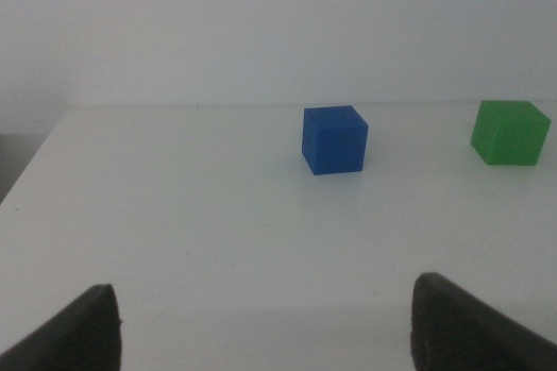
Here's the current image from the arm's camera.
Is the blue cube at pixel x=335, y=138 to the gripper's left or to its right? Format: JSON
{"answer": "right"}
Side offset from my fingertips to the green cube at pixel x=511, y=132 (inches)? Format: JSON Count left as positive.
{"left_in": -9.8}
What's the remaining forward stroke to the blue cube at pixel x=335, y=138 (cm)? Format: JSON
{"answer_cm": 35.0}
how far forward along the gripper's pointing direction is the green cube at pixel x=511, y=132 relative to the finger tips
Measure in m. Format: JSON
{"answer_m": 0.365}
